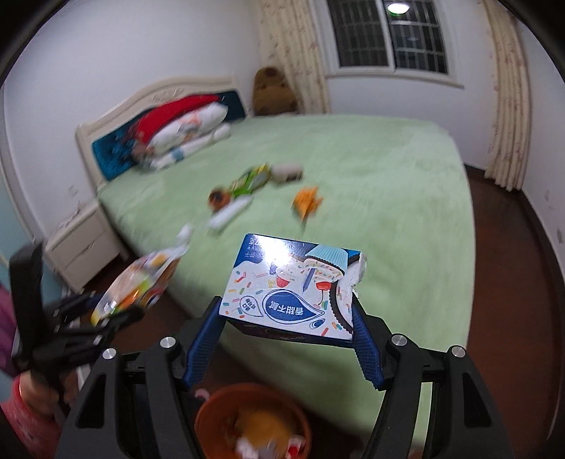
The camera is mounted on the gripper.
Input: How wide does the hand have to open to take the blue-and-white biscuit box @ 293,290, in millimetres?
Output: Approximately 68 mm.
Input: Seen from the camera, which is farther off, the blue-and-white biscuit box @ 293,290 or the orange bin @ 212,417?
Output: The orange bin.
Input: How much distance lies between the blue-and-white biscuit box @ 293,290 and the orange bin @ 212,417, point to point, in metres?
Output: Approximately 0.475 m.
